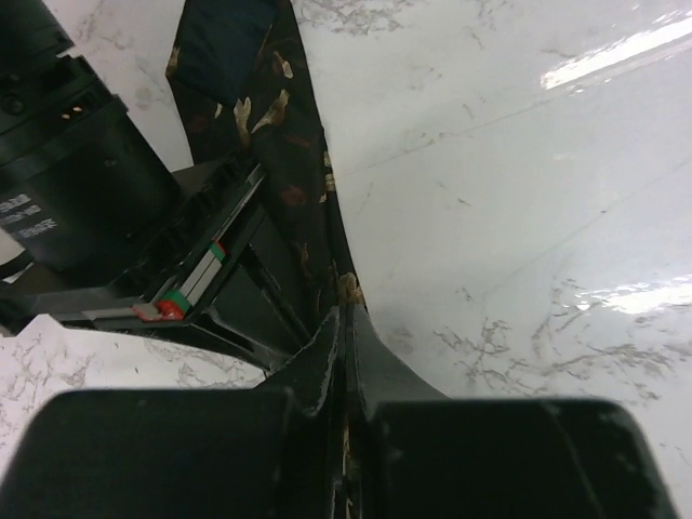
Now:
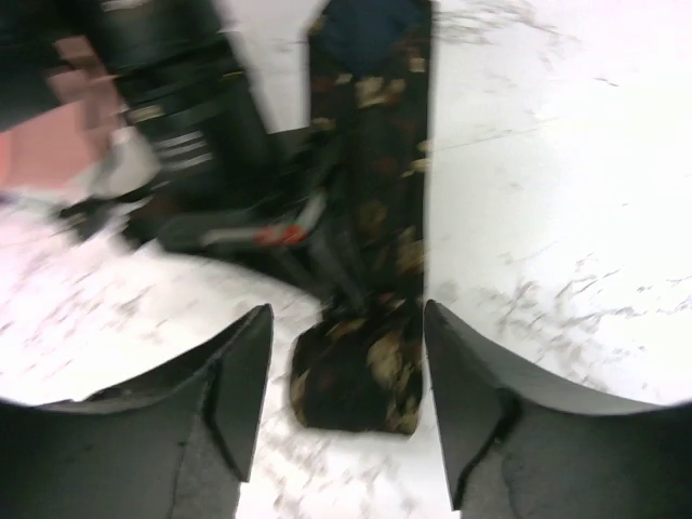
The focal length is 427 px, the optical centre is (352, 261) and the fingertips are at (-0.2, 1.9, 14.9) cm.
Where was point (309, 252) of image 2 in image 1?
[215, 322]
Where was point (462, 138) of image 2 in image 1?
[392, 150]
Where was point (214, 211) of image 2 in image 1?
[76, 288]
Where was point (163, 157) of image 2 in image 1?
[4, 224]
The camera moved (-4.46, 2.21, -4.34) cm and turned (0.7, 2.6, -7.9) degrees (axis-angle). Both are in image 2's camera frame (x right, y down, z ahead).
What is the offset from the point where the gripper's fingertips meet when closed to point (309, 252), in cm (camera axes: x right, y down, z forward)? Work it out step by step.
In image 1: (215, 322)
Lens distortion: small
Without the rotation = (215, 322) rotated by (-0.7, -2.6, 7.9) degrees = (185, 307)
Shift in x = 185 - 309 = -124 px
Pixels from centre = 185 - 352 = -167 px
Depth = (focal length * move right - pixels from centre * move ahead) / shift = (427 * (-4.46) - (-167) * (-4.34)) / (-124) = (-1904.42 - 724.78) / (-124) = -2629.2 / (-124) = 21.2 cm
Right of the camera = (x - centre x) * depth / focal length = (309 - 352) * 21.2 / 427 = -2.1 cm
Down from the camera = (y - centre y) * depth / focal length = (252 - 261) * 21.2 / 427 = -0.4 cm
From the fingertips = (right, down, depth) - fingertips = (-2.1, -0.4, 21.2) - (-0.2, 1.9, 14.9) = (-1.9, -2.3, 6.3) cm
Would closing now pinch that exact spot? no
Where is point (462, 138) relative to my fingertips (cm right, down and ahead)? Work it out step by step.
In image 1: (392, 150)
Lens distortion: small
Without the rotation = (392, 150) rotated by (-0.7, -2.6, 7.9) degrees = (387, 161)
Shift in x = 387 - 462 = -75 px
Pixels from centre = 387 - 352 = 35 px
Depth = (focal length * move right - pixels from centre * move ahead) / shift = (427 * (-4.46) - 35 * (-4.34)) / (-75) = (-1904.42 - (-151.9)) / (-75) = -1752.52 / (-75) = 23.4 cm
Right of the camera = (x - centre x) * depth / focal length = (462 - 352) * 23.4 / 427 = 6.0 cm
Down from the camera = (y - centre y) * depth / focal length = (138 - 261) * 23.4 / 427 = -6.7 cm
From the fingertips = (right, down, depth) - fingertips = (6.0, -6.7, 23.4) - (-0.2, 1.9, 14.9) = (6.2, -8.6, 8.5) cm
Would closing now pinch that exact spot? no
